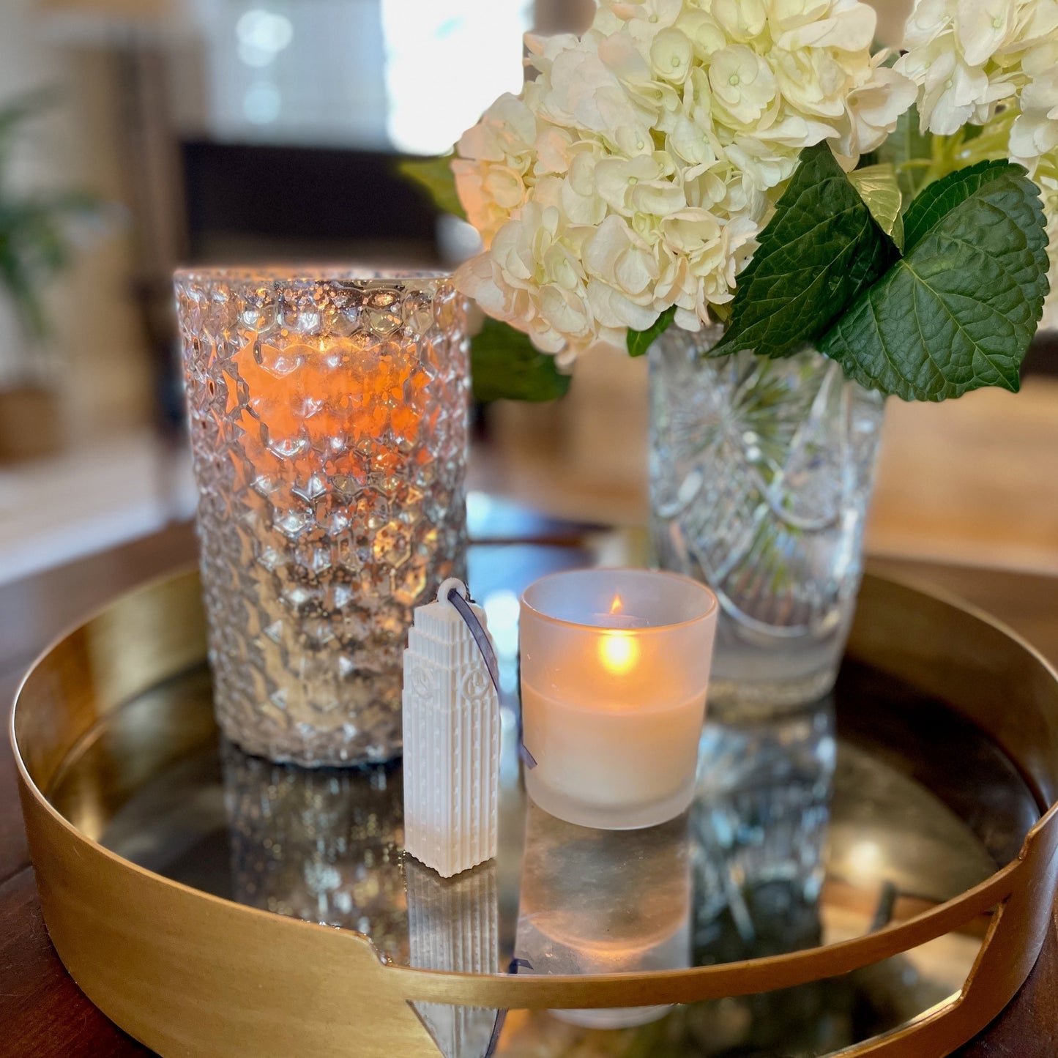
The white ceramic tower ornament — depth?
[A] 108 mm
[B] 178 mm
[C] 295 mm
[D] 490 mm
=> [D] 490 mm
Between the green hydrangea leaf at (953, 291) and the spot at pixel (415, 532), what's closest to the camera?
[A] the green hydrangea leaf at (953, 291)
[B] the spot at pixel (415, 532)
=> [A] the green hydrangea leaf at (953, 291)
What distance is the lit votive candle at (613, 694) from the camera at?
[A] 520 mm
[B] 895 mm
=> [A] 520 mm
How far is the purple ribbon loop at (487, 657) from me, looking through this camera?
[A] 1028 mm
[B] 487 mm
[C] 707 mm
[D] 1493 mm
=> [B] 487 mm
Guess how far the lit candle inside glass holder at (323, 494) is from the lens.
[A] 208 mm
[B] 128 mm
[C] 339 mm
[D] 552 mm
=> [D] 552 mm
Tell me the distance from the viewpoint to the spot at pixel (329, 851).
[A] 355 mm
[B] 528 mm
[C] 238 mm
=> [B] 528 mm
